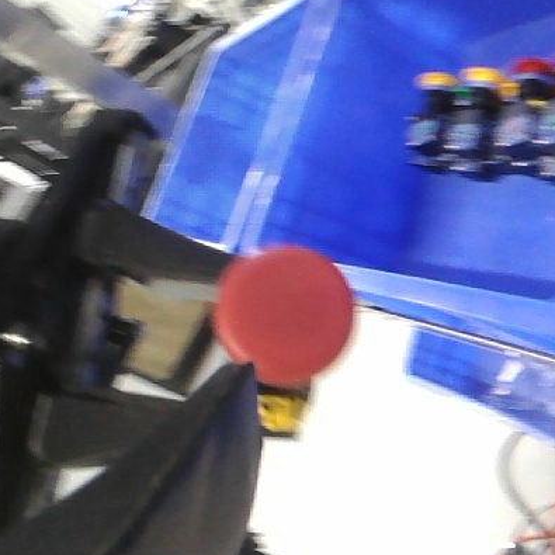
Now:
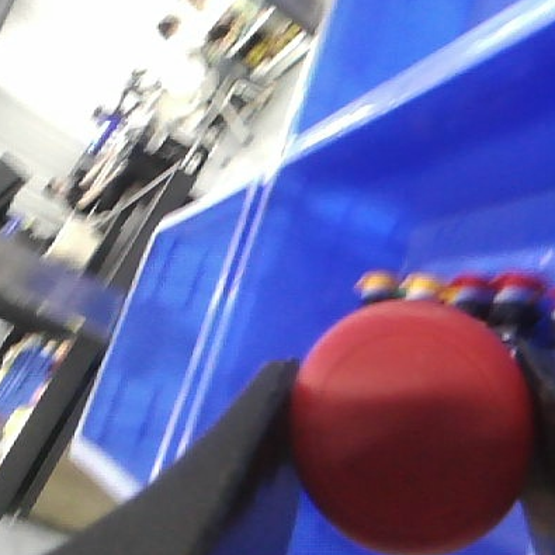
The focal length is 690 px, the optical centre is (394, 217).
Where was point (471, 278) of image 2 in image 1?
[533, 62]
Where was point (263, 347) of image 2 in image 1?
[333, 130]
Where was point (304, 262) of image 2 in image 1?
[372, 58]
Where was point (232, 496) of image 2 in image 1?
on the gripper
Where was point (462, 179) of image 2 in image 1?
out of view
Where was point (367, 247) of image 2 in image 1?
[429, 54]
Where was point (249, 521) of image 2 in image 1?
on the gripper
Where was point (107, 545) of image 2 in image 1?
on the gripper
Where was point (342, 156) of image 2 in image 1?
out of view
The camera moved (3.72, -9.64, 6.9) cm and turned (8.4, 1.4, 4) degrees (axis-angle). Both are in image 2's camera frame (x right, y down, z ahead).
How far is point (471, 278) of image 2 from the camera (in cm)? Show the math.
In image 1: (533, 62)
Lens distortion: small
Corrected for the turn = (533, 62) rotated by (-8.4, -1.4, -4) degrees = (505, 158)
Shift in y = 158 - 278 = -120 px
Pixels from centre = 158 - 217 = -59 px
Depth = (focal length * move down - pixels from centre * move ahead) / shift = (690 * (-9.64) - (-59) * 6.9) / (-120) = (-6651.6 - (-407.1)) / (-120) = -6244.5 / (-120) = 52.0 cm
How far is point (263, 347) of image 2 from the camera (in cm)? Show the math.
In image 1: (333, 130)
Lens distortion: small
Corrected for the turn = (333, 130) rotated by (-8.4, -1.4, -4) degrees = (314, 236)
Shift in y = 236 - 347 = -111 px
Pixels from centre = 236 - 217 = 19 px
Depth = (focal length * move down - pixels from centre * move ahead) / shift = (690 * (-9.64) - 19 * 6.9) / (-111) = (-6651.6 - 131.1) / (-111) = -6782.7 / (-111) = 61.1 cm
